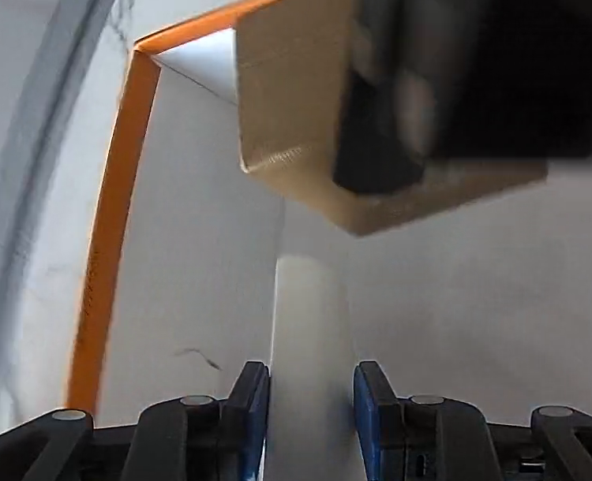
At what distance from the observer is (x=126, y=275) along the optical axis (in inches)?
8.91

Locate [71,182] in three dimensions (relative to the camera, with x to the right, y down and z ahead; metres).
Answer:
(-0.168, -0.043, 0.417)

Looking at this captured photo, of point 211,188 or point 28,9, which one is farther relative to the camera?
point 28,9

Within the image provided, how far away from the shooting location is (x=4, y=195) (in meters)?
1.439

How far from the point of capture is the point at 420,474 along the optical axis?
0.332 feet

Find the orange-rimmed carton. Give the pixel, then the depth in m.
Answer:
(113, 214), 0.223 m

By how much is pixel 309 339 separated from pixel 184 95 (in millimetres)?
145

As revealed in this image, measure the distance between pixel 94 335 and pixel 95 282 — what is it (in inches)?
0.81

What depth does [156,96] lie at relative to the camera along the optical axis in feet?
0.767

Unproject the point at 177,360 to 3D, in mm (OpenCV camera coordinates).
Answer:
(-49, 50, 238)

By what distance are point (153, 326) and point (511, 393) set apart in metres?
0.141

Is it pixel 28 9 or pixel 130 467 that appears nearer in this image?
pixel 130 467

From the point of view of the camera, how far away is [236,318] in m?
0.255

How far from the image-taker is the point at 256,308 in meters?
0.261

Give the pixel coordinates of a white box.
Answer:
(310, 340)

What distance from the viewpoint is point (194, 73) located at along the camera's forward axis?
0.782ft

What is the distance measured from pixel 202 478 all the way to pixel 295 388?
36 millimetres

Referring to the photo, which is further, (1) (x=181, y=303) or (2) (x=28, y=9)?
(2) (x=28, y=9)

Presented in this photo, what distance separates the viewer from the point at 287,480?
118 mm

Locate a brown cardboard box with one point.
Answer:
(290, 87)
